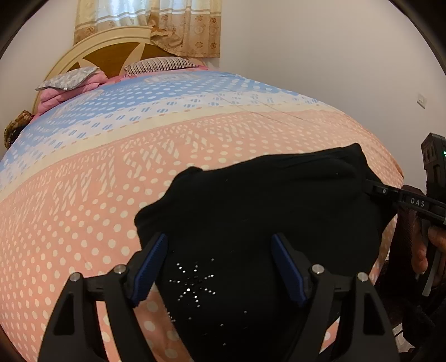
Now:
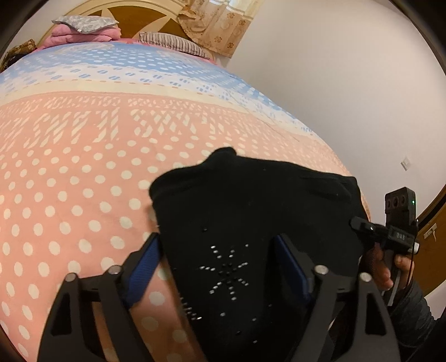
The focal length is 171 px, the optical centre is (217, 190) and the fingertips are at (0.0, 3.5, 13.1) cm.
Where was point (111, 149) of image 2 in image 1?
[112, 197]
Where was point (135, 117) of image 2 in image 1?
[127, 161]
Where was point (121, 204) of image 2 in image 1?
[122, 237]
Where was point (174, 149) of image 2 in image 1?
[159, 180]
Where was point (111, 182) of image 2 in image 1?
[114, 222]
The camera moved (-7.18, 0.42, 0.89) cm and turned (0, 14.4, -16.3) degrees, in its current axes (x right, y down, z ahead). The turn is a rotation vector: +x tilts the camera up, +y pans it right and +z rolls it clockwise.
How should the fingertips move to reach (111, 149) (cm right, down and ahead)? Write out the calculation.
Same point in image 1: (112, 197)
Lens distortion: too large to triangulate
Estimated depth: about 14.7 cm
Right of the camera: about -10.8 cm
Down from the camera: about -4.2 cm
From the fingertips = (right, down, depth) - fingertips = (-10.8, -4.2, 14.7) - (0.0, 3.5, 13.1) = (-10.8, -7.7, 1.6) cm
Between the fingers? no
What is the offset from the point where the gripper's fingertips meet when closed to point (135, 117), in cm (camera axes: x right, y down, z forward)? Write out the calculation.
Same point in image 1: (127, 161)
Lens distortion: large, but it has little effect on this depth
With the camera's turn undone = (127, 161) rotated by (0, -14.4, 16.3) degrees = (78, 120)
Disparity in x = 78 - 135 = -57 px
Pixels from centre = 78 - 217 = -139 px
Depth = (focal length * move right - pixels from centre * move ahead) / disparity = (171 * (-7.18) - (-139) * 0.89) / (-57) = (-1227.78 - (-123.71)) / (-57) = -1104.07 / (-57) = 19.4 cm
Right of the camera: about -10.9 cm
Down from the camera: about -9.8 cm
From the fingertips = (right, down, depth) - fingertips = (-10.9, -9.8, 19.4) - (0.0, 3.5, 13.1) = (-10.9, -13.3, 6.3) cm
Between the fingers? no
